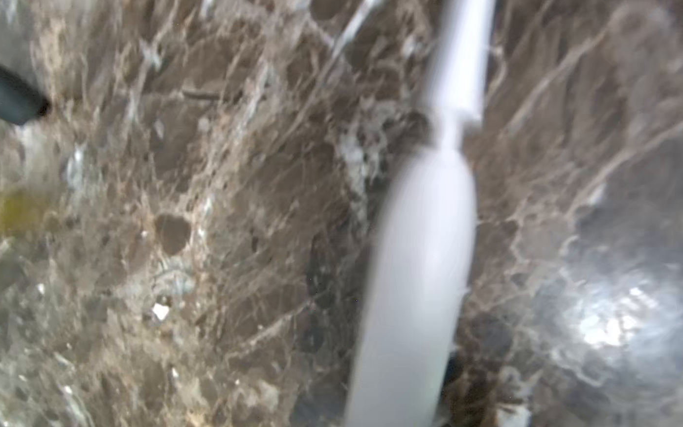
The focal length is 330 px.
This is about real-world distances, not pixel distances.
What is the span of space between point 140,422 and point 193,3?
0.513 feet

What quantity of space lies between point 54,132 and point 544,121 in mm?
192

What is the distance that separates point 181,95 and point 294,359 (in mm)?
101

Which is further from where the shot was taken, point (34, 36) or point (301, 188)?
point (34, 36)

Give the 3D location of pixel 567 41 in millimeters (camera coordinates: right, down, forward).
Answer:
(62, -43, 89)

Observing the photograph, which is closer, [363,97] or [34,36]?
[363,97]

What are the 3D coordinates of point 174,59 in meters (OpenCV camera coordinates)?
(-0.061, -0.052, 0.136)

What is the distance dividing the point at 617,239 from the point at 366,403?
0.079 meters

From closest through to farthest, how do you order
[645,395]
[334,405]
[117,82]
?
1. [645,395]
2. [334,405]
3. [117,82]

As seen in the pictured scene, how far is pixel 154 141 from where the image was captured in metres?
0.139

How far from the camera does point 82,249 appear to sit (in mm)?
153

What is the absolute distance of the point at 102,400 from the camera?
0.485ft

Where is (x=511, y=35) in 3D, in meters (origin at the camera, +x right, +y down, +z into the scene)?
(0.048, -0.046, 0.094)

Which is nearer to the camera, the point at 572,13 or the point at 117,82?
the point at 572,13

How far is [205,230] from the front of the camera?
13.0cm

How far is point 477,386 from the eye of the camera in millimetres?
93

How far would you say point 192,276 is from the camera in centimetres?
13.2

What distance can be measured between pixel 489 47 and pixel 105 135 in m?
0.148

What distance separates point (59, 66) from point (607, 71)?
0.202 metres

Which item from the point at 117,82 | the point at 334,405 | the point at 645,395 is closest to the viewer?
the point at 645,395

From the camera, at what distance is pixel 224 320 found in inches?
4.97

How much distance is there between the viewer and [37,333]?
163mm

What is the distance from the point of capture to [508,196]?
9.2cm
